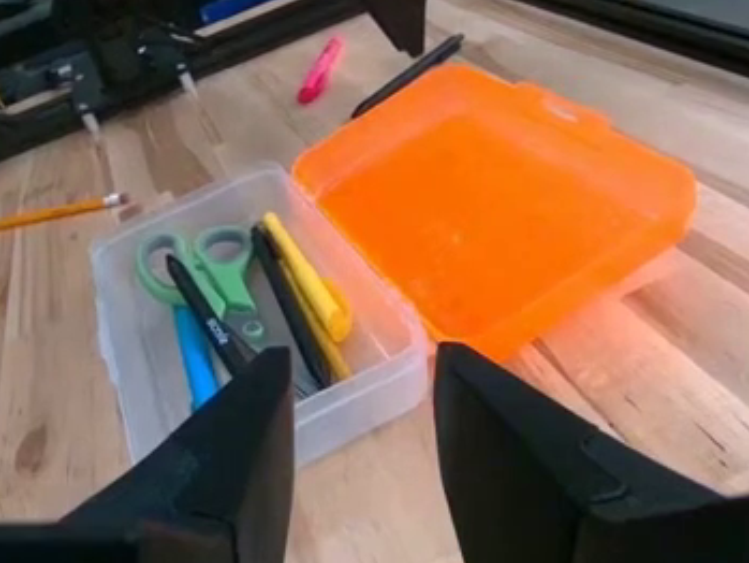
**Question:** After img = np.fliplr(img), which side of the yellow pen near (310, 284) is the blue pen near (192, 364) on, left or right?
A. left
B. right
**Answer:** B

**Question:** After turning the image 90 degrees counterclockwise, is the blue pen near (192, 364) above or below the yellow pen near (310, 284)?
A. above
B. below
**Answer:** B

